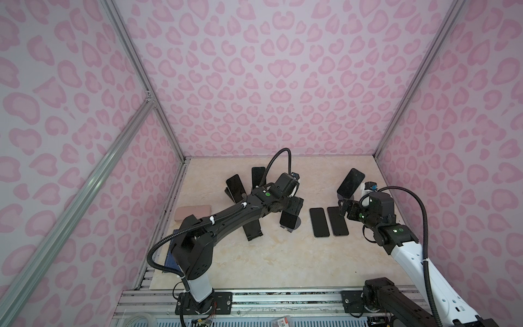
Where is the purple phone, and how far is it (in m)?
(319, 221), 0.952 m
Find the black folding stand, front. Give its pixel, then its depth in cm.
(251, 232), 89.5 cm
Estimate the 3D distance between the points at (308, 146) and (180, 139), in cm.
73.7
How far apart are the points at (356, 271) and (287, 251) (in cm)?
28.7
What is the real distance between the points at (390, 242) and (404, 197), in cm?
62.8
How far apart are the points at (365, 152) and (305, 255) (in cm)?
76.2
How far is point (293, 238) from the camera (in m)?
0.909
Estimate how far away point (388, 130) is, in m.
1.115
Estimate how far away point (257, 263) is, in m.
0.842
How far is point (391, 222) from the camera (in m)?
0.596
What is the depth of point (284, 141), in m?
1.180
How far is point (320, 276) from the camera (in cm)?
81.5
